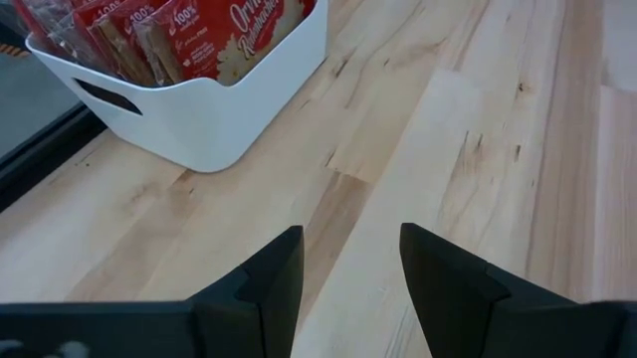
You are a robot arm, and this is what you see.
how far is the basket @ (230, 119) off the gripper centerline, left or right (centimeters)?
left 6.9
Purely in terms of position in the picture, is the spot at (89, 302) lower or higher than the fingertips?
lower
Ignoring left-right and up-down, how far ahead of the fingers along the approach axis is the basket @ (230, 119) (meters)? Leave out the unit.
0.111
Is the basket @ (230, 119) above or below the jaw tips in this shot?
above
